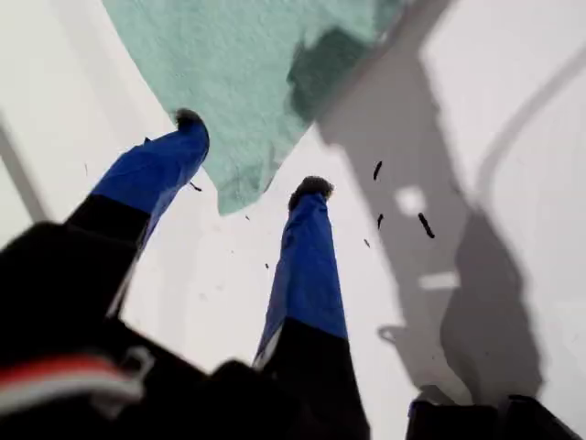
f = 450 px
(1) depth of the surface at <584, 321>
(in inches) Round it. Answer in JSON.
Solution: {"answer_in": 8}
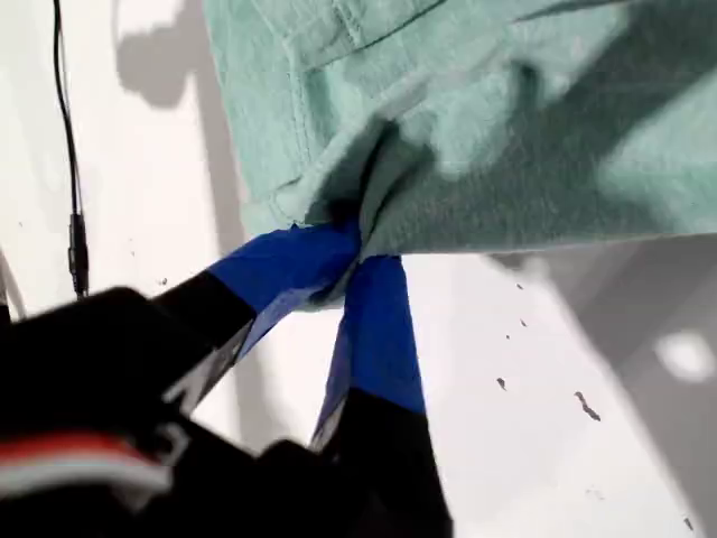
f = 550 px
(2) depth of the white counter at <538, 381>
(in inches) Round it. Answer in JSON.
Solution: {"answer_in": 8}
